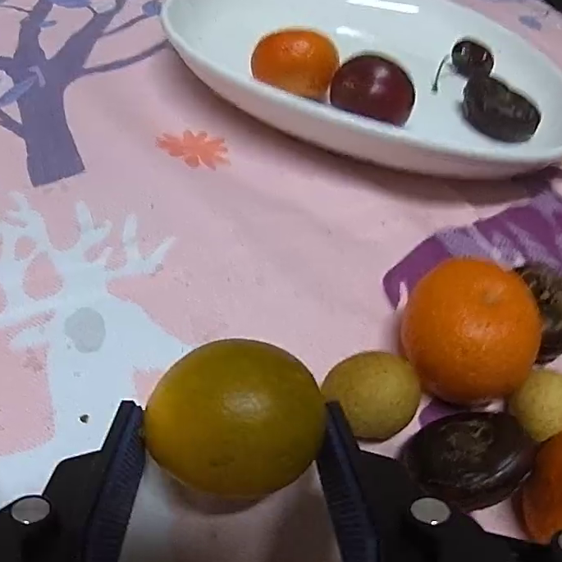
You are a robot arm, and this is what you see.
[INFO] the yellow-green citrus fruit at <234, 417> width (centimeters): 3.9
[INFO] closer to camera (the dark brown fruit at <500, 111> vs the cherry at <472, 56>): dark brown fruit
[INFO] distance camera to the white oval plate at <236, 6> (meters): 0.302
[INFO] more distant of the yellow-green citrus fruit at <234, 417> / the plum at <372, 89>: plum
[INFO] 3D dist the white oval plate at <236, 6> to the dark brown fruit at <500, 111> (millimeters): 185
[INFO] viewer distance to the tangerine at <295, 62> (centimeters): 21.4
